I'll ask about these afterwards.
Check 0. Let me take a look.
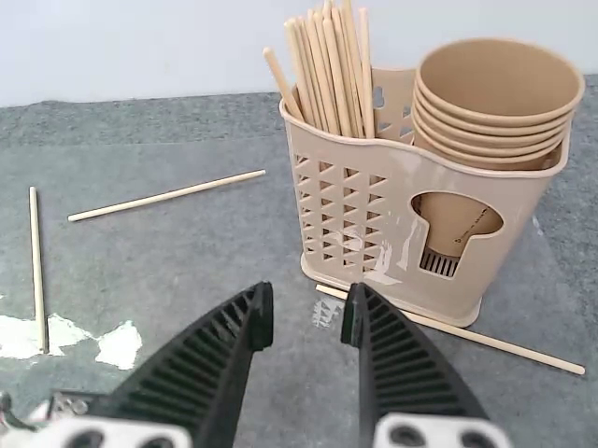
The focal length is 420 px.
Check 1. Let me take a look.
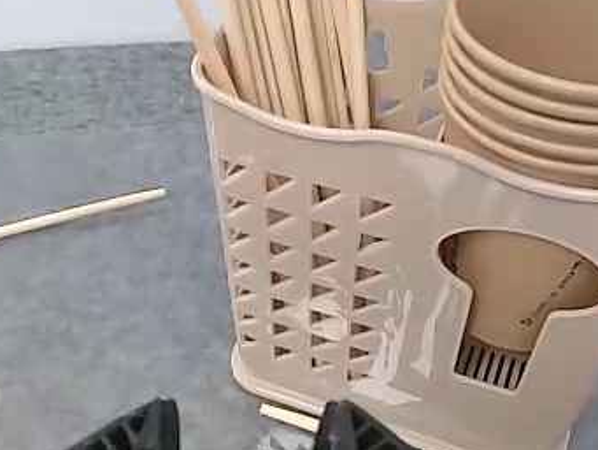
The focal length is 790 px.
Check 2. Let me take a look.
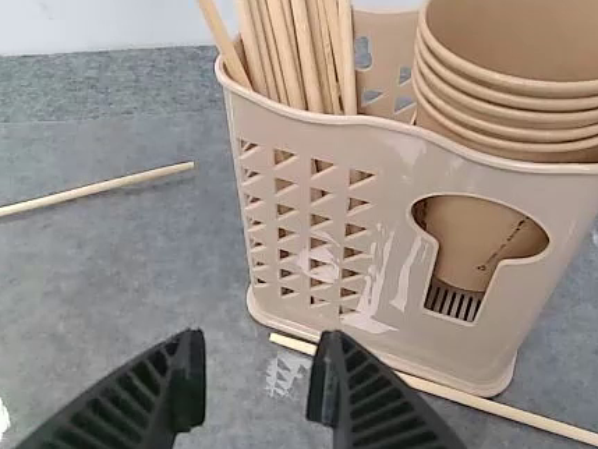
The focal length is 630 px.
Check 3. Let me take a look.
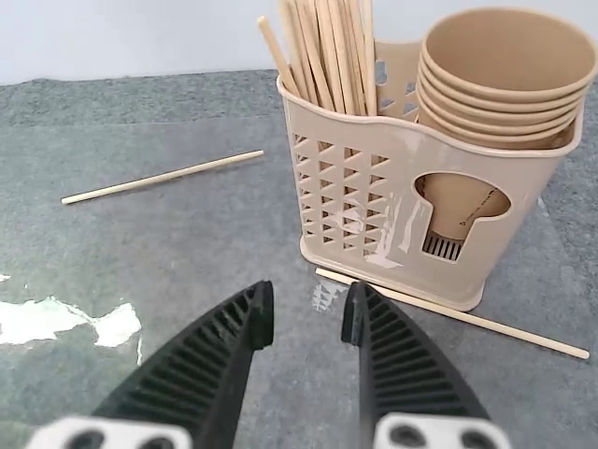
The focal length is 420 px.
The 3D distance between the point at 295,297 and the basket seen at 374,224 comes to 3.6 inches.
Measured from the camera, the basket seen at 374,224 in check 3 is 10.6 inches away.
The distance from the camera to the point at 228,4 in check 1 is 9.7 inches.
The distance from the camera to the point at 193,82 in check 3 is 19.4 inches.
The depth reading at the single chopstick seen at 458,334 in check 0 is 12.0 inches.
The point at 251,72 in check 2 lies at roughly 9.9 inches from the camera.
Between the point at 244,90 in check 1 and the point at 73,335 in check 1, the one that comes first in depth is the point at 244,90 in check 1.
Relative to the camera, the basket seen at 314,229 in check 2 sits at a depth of 10.6 inches.
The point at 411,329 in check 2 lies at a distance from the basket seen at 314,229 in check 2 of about 2.8 inches.
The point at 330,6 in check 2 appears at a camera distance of 10.2 inches.
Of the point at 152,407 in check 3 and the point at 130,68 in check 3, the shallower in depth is the point at 152,407 in check 3.
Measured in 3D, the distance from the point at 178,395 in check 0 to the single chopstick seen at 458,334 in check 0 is 10.4 inches.
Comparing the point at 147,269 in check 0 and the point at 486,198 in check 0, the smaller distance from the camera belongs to the point at 486,198 in check 0.
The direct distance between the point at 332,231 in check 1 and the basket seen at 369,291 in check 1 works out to 1.1 inches.
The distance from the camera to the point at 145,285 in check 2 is 14.2 inches.
